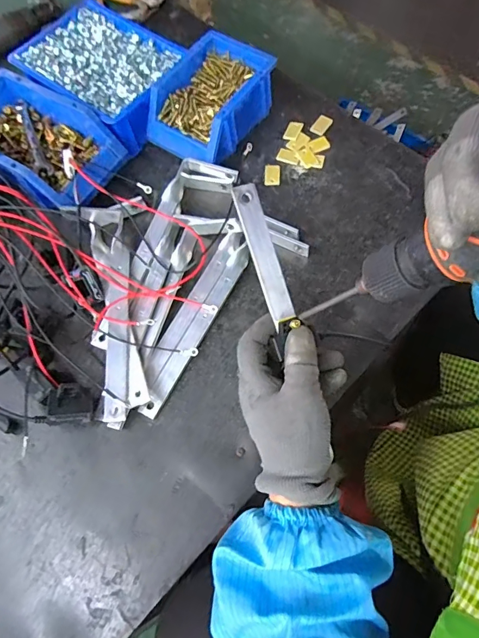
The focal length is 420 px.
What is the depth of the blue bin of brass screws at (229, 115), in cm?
53.9
